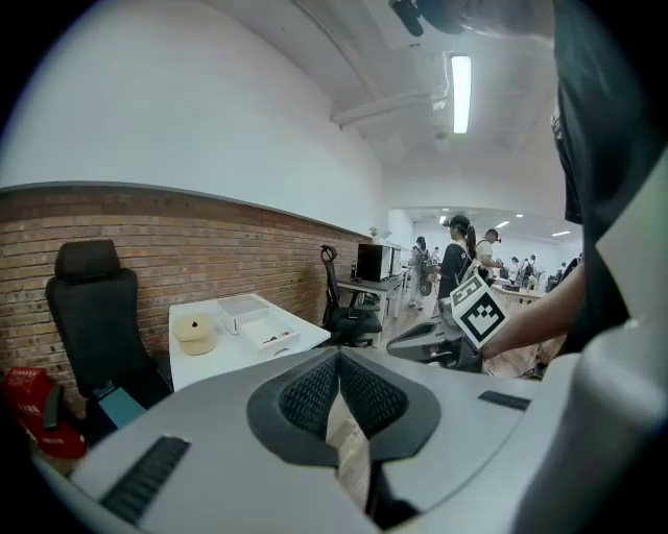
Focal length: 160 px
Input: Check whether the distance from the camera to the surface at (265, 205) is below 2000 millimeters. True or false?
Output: True
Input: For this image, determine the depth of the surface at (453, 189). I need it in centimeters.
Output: Around 231.7 centimeters
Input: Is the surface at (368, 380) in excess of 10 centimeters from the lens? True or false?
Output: False
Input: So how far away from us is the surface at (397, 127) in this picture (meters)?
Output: Around 1.897 meters
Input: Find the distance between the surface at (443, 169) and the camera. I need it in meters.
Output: Around 2.357 meters
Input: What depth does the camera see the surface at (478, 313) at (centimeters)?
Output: Around 15.8 centimeters
